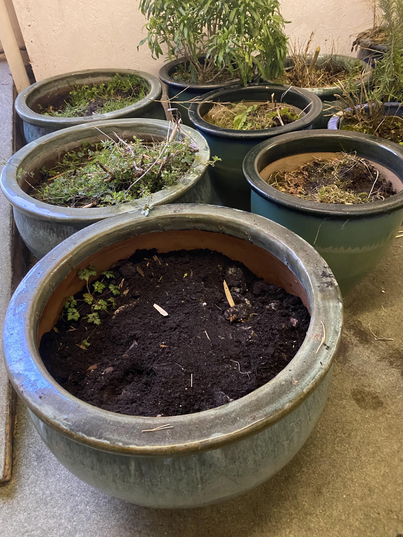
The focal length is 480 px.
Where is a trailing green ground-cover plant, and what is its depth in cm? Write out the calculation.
Location: (116, 171)
Opposite edges: (29, 192), (216, 158)
Span in pixels = sqrt((216 - 29)^2 + (192 - 158)^2) = 190 px
True span: about 42.2 cm
Distance = focal length * true span / span in pixels = 480 * 42.2 / 190 = 106.6 cm
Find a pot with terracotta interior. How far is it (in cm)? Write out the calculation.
Location: (175, 352)
Opposite edges: (11, 379), (339, 322)
Span in pixels = sqrt((339 - 11)^2 + (379 - 322)^2) = 333 px
True span: about 53.2 cm
Distance = focal length * true span / span in pixels = 480 * 53.2 / 333 = 76.7 cm
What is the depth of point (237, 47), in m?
1.313
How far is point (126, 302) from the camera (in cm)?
90.0
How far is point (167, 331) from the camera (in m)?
0.832
